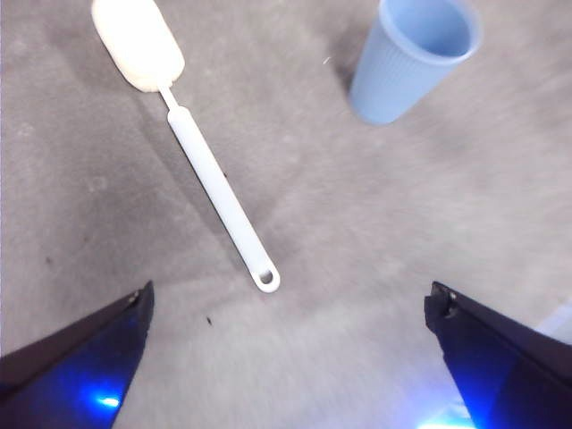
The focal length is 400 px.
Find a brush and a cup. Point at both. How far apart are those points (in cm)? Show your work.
Brush: at (215, 174), depth ~ 32.2 cm
Cup: at (413, 58), depth ~ 30.4 cm
Gap in the image plane ~ 17.3 cm
Depth gap = 32.2 - 30.4 = 1.8 cm
Straight-line distance = sqrt(gap in the image plane**2 + depth gap**2) = sqrt(17.3**2 + 1.8**2) = 17.4 cm
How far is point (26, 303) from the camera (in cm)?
28.4
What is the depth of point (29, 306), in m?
0.284
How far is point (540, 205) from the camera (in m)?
0.406
